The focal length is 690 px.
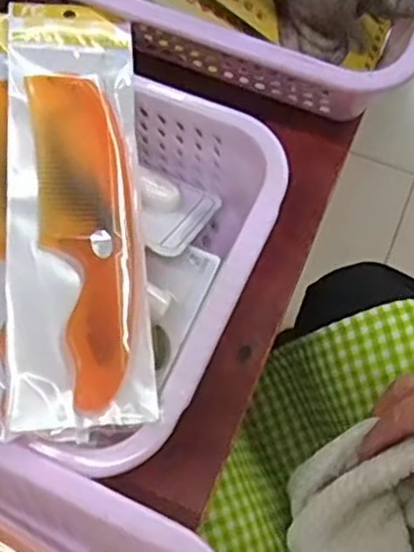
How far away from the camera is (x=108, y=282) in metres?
0.365

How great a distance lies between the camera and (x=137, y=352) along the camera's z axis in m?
0.355

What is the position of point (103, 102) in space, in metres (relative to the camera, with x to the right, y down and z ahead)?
(-0.062, -0.104, 0.411)

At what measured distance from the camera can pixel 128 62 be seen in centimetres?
42.6

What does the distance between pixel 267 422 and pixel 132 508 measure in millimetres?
229

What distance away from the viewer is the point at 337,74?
16.05 inches

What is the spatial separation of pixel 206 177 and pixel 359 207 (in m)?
0.714

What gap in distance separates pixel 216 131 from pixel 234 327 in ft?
0.402

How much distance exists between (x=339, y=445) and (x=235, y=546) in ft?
0.293

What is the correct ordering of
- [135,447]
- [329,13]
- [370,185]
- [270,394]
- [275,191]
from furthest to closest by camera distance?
[370,185] → [270,394] → [329,13] → [275,191] → [135,447]

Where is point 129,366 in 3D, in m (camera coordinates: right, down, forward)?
(-0.039, 0.046, 0.349)

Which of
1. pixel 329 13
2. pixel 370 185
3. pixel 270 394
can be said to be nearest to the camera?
pixel 329 13

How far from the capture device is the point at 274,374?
1.759 ft

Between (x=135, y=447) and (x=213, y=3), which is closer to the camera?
(x=135, y=447)

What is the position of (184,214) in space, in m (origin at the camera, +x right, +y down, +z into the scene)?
(-0.014, -0.039, 0.431)

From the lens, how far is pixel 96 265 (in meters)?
0.367

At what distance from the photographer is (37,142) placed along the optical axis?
388 millimetres

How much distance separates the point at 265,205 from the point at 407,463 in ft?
0.546

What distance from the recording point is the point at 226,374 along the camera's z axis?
0.432 m

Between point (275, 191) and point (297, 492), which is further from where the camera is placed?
point (297, 492)

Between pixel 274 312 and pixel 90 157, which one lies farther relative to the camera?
pixel 274 312

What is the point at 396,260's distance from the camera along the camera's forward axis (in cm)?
114.5

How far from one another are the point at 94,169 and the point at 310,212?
0.161m
